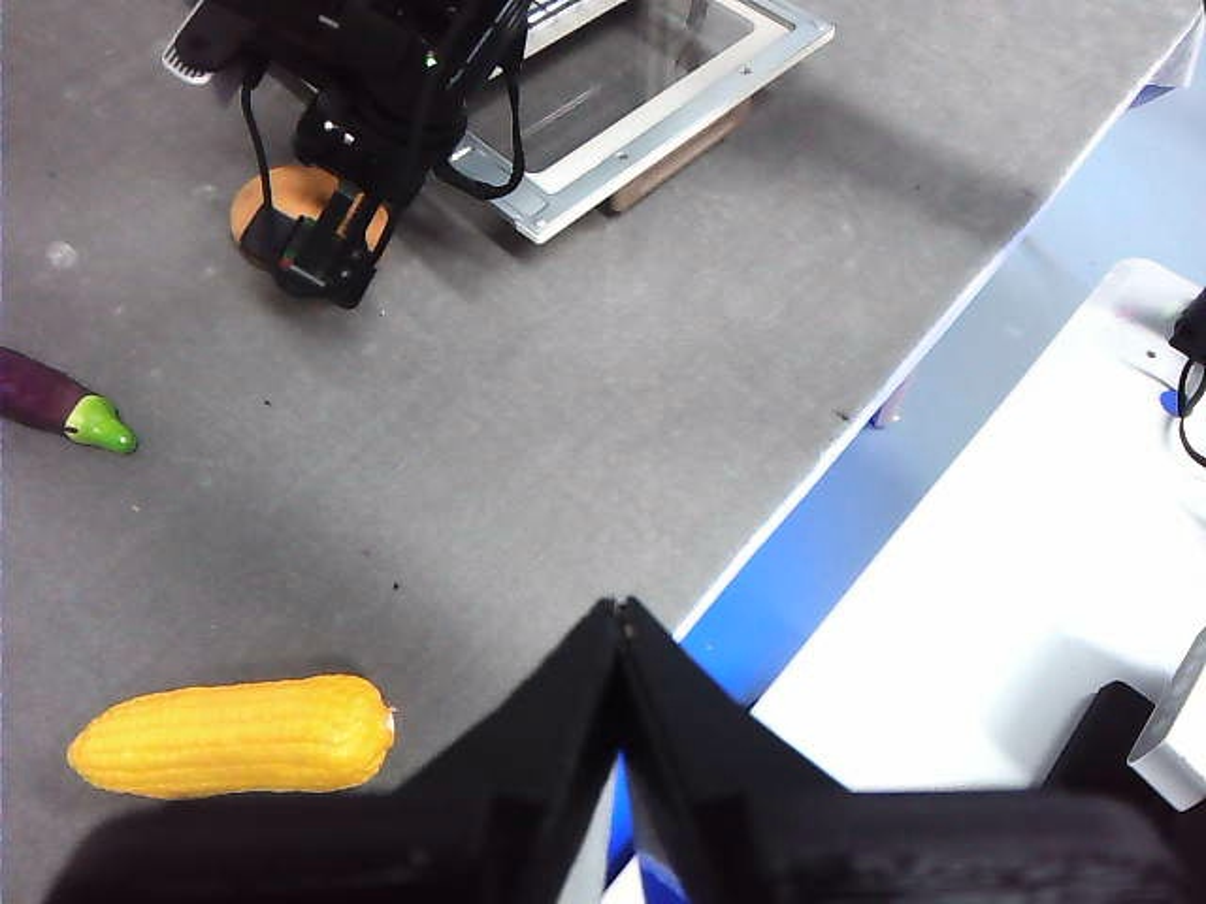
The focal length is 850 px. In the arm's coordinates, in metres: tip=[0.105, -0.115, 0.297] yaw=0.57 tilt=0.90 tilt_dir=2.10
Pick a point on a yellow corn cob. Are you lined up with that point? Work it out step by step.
Yellow corn cob: at (311, 733)
Going straight down, the gripper lands at: (588, 871)
Gap right in the picture ≈ -0.115 m
Gap up in the picture ≈ 0.047 m
Picture right, in the arm's axes = (cos(yaw), sin(yaw)) = (cos(0.57), sin(0.57)) = (0.842, 0.540)
Picture up, in the arm's axes = (-sin(yaw), cos(yaw)) = (-0.540, 0.842)
Move = gap right × picture right + gap up × picture up = -0.115 × (0.842, 0.540) + 0.047 × (-0.540, 0.842) = (-0.122, -0.023) m
Target = tip + move = (0.105, -0.115) + (-0.122, -0.023) = (-0.017, -0.138) m
Length of the move = √((-0.122)² + (-0.023)²) = 0.124 m
Lined up (within 0.02 m)? 0.124 ≥ 0.02, so no
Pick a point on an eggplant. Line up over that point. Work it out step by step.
Eggplant: at (40, 396)
Going straight down, the gripper lands at: (588, 871)
Gap right in the picture ≈ -0.283 m
Gap up in the picture ≈ 0.217 m
Picture right, in the arm's axes = (cos(yaw), sin(yaw)) = (cos(0.57), sin(0.57)) = (0.842, 0.540)
Picture up, in the arm's axes = (-sin(yaw), cos(yaw)) = (-0.540, 0.842)
Move = gap right × picture right + gap up × picture up = -0.283 × (0.842, 0.540) + 0.217 × (-0.540, 0.842) = (-0.355, 0.030) m
Target = tip + move = (0.105, -0.115) + (-0.355, 0.030) = (-0.250, -0.085) m
Length of the move = √((-0.355)² + 0.030²) = 0.356 m
Lined up to begin with (within 0.02 m)? 0.356 ≥ 0.02, so no
